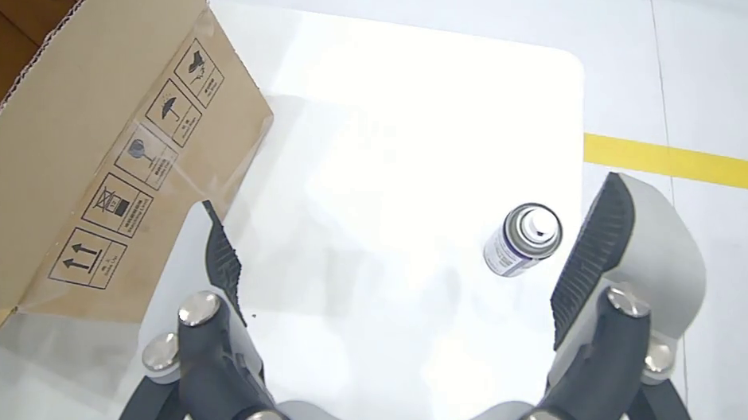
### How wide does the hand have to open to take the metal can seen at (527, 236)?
around 40mm

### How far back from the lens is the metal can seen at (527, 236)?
around 279mm

